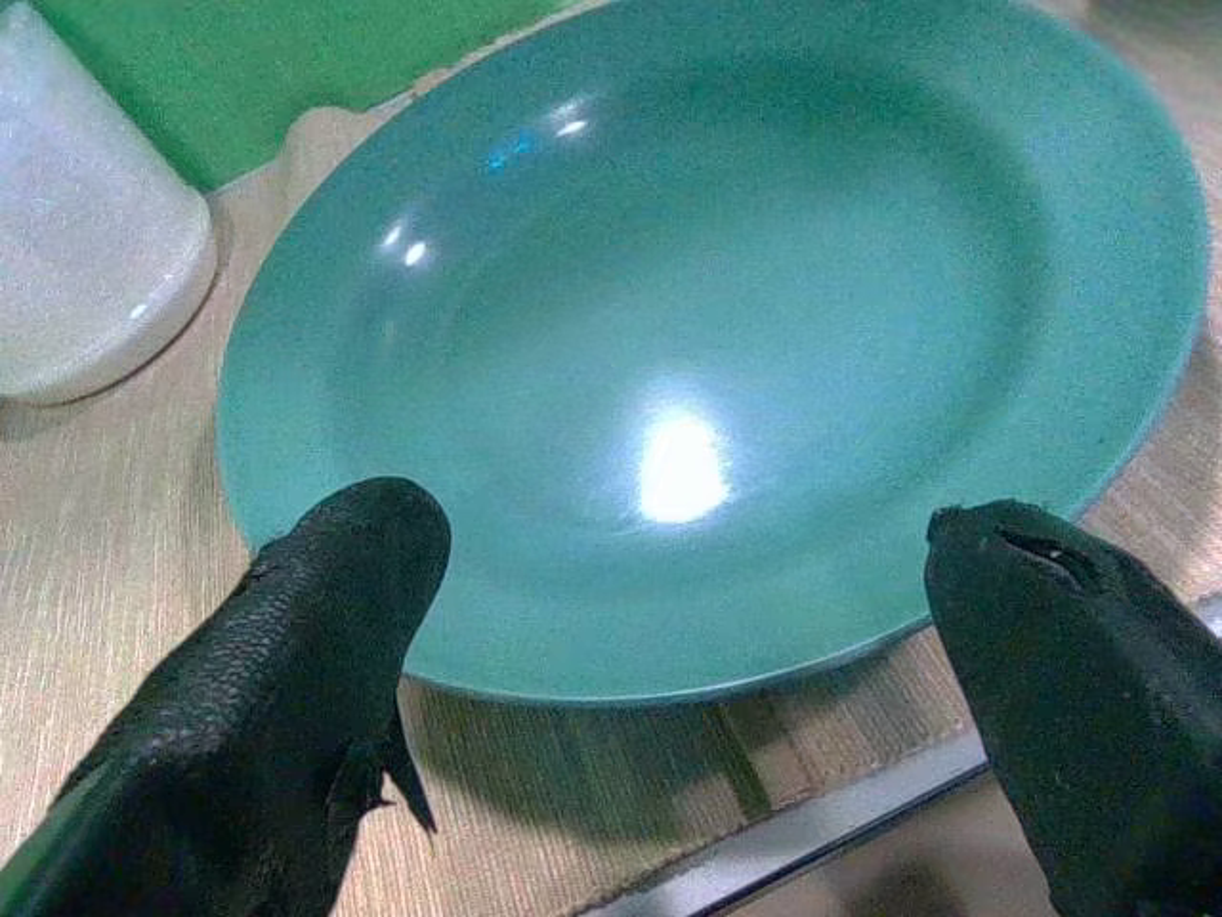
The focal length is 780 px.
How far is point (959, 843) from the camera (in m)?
0.12
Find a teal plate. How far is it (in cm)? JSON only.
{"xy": [726, 251], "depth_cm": 20.2}
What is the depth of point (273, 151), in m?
0.32
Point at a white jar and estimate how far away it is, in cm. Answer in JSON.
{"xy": [75, 232], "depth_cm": 24.3}
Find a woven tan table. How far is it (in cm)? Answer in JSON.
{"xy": [113, 553], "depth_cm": 22.4}
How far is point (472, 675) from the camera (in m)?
0.14
